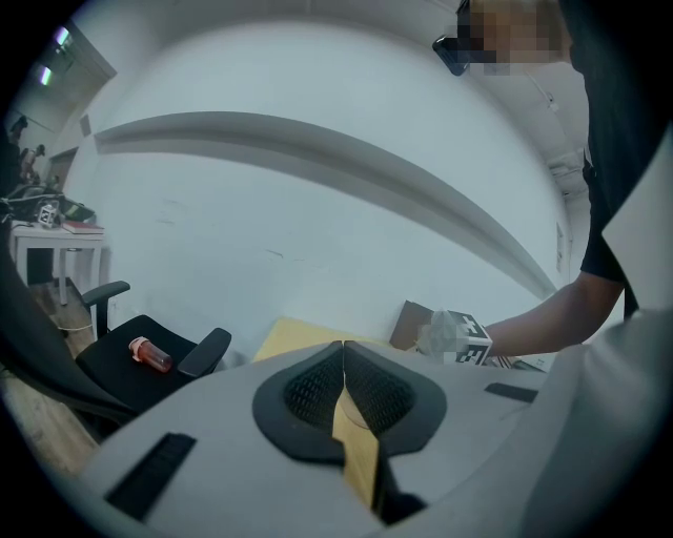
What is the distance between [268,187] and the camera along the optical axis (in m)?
0.59

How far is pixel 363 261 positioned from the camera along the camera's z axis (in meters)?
0.68

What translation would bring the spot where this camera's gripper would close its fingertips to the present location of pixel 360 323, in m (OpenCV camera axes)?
(0.087, 0.199, 0.579)

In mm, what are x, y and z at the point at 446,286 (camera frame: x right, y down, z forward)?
(574, 102, 752)

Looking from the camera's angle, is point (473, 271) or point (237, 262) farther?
point (473, 271)

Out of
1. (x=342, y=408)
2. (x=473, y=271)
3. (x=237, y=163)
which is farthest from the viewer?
(x=473, y=271)

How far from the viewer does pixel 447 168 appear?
546 millimetres

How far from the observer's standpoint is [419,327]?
0.56m

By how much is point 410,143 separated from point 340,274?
2.052 ft

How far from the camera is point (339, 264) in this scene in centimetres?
66.1

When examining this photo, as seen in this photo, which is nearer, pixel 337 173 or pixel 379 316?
pixel 337 173

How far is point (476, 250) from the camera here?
785mm

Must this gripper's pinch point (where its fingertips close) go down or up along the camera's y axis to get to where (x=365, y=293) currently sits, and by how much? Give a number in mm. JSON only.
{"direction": "down", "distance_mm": 63}

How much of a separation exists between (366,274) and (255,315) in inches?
20.14

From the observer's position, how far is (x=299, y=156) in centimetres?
60.5

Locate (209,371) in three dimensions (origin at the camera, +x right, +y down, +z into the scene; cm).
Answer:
(-35.9, 29.1, 32.1)

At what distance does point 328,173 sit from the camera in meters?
0.63

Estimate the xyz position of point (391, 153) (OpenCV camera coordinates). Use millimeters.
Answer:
(199, -429, 509)

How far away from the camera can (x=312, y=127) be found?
0.47 meters

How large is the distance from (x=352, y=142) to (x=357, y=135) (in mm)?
33

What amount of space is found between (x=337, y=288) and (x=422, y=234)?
1.592 ft

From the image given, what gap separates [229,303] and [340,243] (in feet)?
1.77

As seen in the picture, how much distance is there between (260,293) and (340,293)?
0.34 metres

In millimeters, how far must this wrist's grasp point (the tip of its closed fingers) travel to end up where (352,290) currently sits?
570

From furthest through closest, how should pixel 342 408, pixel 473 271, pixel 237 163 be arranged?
pixel 473 271, pixel 237 163, pixel 342 408

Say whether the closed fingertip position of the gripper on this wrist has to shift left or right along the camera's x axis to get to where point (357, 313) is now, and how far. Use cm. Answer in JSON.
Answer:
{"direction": "right", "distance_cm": 7.2}
